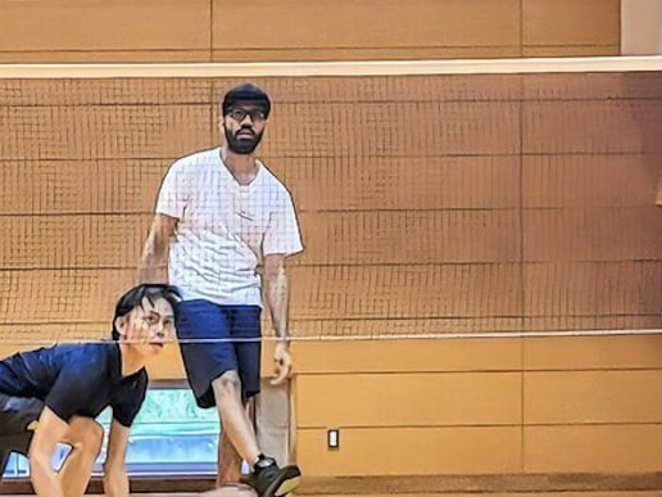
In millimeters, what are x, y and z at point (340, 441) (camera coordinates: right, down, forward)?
(54, 1079, 18897)

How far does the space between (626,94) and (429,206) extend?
3.85ft

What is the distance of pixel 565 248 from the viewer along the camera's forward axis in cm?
1593

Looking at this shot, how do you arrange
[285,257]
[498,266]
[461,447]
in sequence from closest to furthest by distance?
[285,257]
[498,266]
[461,447]

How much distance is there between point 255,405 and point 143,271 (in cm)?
520

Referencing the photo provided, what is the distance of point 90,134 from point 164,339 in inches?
198

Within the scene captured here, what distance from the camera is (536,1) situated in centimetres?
1931

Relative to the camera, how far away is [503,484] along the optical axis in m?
19.0

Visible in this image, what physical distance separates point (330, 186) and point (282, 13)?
3.52m

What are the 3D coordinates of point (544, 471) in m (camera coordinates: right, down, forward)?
(1.21, 1.27, 19.15)

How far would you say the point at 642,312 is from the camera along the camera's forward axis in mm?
16474

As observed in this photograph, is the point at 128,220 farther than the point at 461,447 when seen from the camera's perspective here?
No

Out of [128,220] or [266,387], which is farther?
[266,387]

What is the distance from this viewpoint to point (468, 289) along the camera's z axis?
52.7ft

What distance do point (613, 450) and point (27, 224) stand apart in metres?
4.48

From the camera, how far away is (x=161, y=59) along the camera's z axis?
19.1 metres

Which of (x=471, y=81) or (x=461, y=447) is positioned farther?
(x=461, y=447)

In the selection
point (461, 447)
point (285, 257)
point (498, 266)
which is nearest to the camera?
point (285, 257)

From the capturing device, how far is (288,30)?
19150 millimetres

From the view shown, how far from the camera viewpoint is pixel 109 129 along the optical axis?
16091mm

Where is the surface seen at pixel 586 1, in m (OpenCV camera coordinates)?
(1.47, -1.41, 19.30)

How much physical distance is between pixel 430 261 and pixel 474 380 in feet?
12.2

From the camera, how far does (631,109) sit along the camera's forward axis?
1519cm
